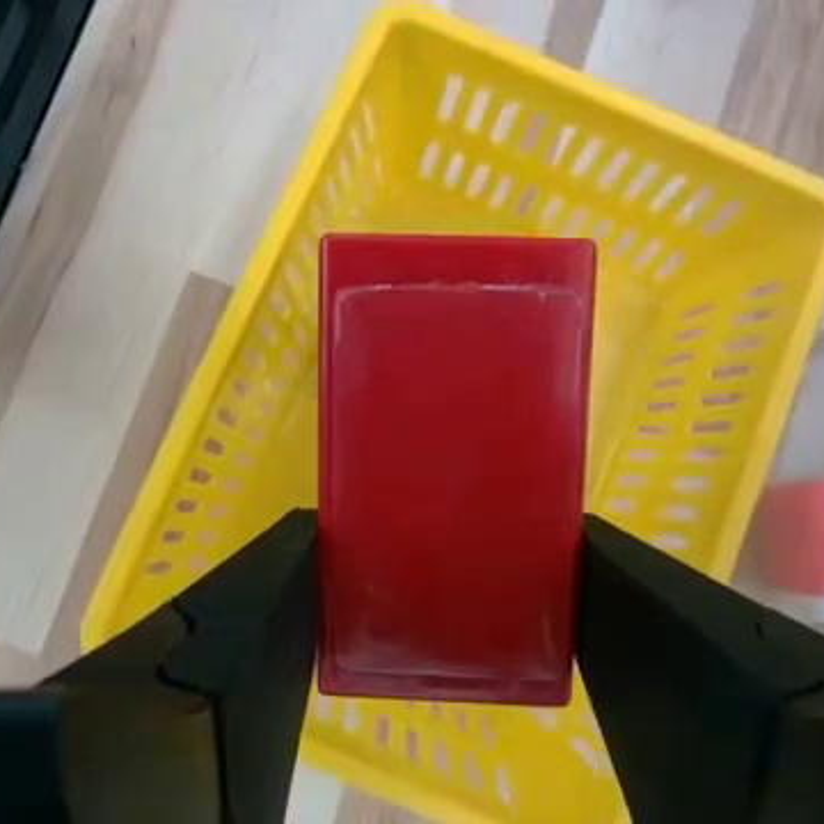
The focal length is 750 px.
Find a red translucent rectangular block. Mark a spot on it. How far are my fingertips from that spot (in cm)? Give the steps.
Where the fingertips would meet: at (445, 543), depth ≈ 10.9 cm
Red translucent rectangular block: at (456, 312), depth ≈ 9.1 cm
Ahead = object depth - fingertip depth = 9.1 - 10.9 = -1.8 cm
Right of the fingertips ≈ 0.0 cm
Down from the fingertips ≈ -3.1 cm
Straight-line distance = √(ahead² + right² + down²) = √((-1.8)² + 0.0² + (-3.1)²) = 3.6 cm
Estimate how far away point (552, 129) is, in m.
0.171
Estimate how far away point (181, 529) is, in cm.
16.3
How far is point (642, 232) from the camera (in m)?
0.191
